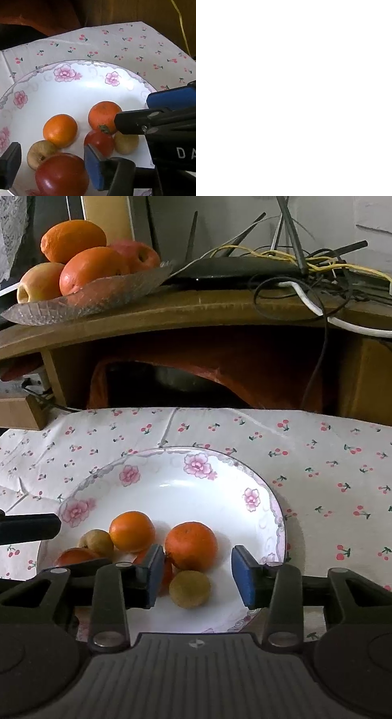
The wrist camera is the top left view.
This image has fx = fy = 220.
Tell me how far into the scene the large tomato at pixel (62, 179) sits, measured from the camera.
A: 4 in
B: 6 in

B

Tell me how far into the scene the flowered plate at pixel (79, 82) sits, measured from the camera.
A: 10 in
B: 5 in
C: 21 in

A

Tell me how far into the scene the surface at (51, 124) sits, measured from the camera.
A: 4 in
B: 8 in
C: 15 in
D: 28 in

B

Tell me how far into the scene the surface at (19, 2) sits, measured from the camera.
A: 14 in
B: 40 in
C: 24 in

A

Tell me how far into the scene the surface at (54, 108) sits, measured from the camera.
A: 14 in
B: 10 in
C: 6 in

B

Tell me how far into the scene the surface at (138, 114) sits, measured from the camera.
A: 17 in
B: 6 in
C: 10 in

B

